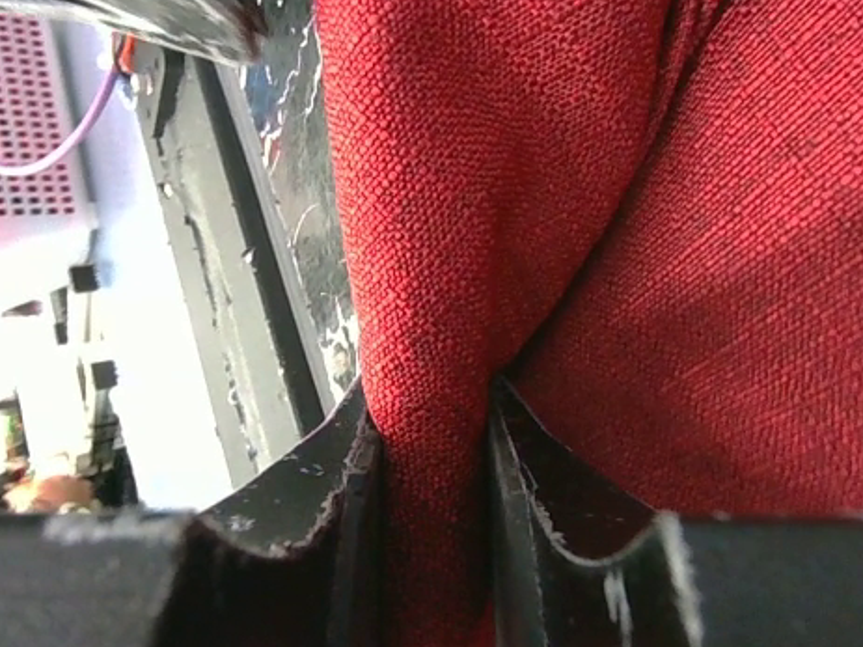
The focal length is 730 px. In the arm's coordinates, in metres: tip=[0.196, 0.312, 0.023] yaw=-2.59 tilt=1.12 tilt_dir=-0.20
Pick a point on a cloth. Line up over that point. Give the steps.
Cloth: pixel (683, 118)
Where the gripper would land: (464, 379)
Gap right in the image ≈ 0.051 m
Gap up in the image ≈ 0.052 m
Image right, in the arm's axes = (cos(yaw), sin(yaw)) = (cos(-2.59), sin(-2.59)) = (-0.852, -0.524)
Image up, in the arm's axes = (-sin(yaw), cos(yaw)) = (0.524, -0.852)
Move = gap right · image right + gap up · image up = 0.051 · (-0.852, -0.524) + 0.052 · (0.524, -0.852) = (-0.016, -0.071) m
Goal = tip + move = (0.196, 0.312) + (-0.016, -0.071) = (0.180, 0.241) m
Distance to move = √((-0.016)² + (-0.071)²) = 0.073 m
Lined up already (within 0.02 m)? 0.073 ≥ 0.02, so no
